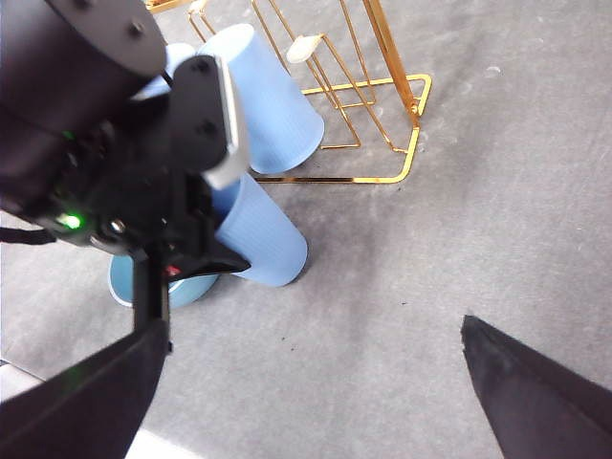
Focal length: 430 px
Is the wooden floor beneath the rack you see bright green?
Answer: No, the surface beneath the rack is grey and doesn't look like wood.
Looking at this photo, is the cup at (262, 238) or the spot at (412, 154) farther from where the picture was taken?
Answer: The spot at (412, 154).
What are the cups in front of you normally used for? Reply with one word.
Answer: Drinking
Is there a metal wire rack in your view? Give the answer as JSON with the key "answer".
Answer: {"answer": "yes"}
